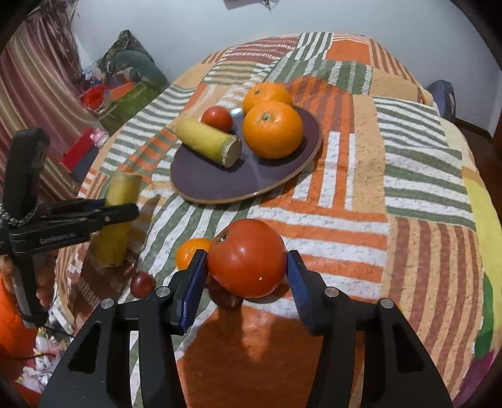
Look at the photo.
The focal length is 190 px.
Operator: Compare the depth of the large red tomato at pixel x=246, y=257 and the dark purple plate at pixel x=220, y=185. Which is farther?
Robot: As for the large red tomato at pixel x=246, y=257 and the dark purple plate at pixel x=220, y=185, the farther away is the dark purple plate.
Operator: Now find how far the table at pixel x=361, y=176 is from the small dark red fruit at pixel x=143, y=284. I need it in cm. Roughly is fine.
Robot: As the crow flies, the small dark red fruit at pixel x=143, y=284 to the table at pixel x=361, y=176 is 23 cm.
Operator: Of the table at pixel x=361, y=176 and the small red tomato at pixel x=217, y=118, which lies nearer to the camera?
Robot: Of the two, the table at pixel x=361, y=176 and the small red tomato at pixel x=217, y=118, the one nearest the camera is the table.
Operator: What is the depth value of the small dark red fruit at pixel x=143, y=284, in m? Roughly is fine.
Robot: The z-distance from the camera to the small dark red fruit at pixel x=143, y=284 is 0.14 m.
